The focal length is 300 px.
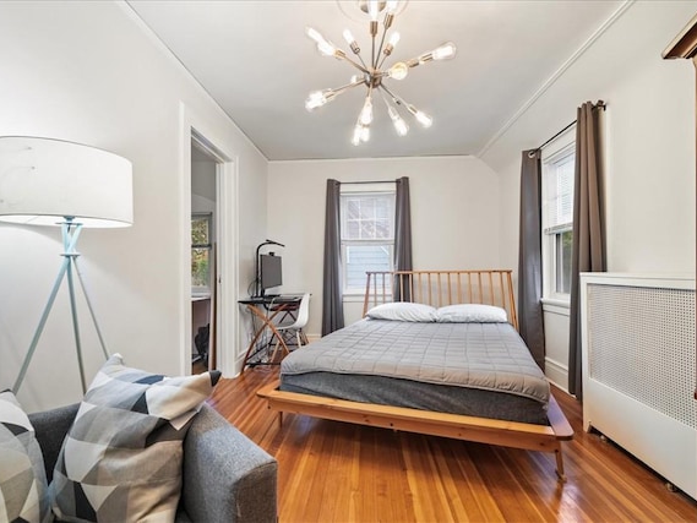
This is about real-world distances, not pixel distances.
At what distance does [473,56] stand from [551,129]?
3.83ft

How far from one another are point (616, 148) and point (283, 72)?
7.83 feet

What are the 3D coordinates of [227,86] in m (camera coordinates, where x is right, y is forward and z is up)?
(-0.95, 2.42, 1.39)

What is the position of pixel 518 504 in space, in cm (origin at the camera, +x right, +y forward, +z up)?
(76, 129, -107)

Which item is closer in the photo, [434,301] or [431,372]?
[431,372]

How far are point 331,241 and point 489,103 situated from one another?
231cm

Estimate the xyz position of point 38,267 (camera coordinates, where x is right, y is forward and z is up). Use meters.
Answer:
(-1.28, 1.31, -0.03)

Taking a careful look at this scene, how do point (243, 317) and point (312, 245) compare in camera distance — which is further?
point (312, 245)

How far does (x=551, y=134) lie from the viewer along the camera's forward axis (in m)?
2.65

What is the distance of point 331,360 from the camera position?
1788 mm

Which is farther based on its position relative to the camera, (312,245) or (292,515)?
(312,245)

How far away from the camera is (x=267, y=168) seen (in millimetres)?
4208

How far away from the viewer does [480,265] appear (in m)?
3.84

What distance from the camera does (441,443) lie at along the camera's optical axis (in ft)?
5.85

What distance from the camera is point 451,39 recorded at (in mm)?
1876

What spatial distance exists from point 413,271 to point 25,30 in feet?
11.7

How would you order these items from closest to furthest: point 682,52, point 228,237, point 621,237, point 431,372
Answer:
1. point 682,52
2. point 431,372
3. point 621,237
4. point 228,237

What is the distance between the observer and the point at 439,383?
154cm

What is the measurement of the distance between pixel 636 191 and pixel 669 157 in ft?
0.88

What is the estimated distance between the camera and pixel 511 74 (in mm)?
2182

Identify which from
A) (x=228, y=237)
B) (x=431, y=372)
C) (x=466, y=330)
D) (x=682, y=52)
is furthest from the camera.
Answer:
(x=228, y=237)

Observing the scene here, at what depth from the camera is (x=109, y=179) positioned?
1.11m

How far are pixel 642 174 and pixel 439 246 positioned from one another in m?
2.29
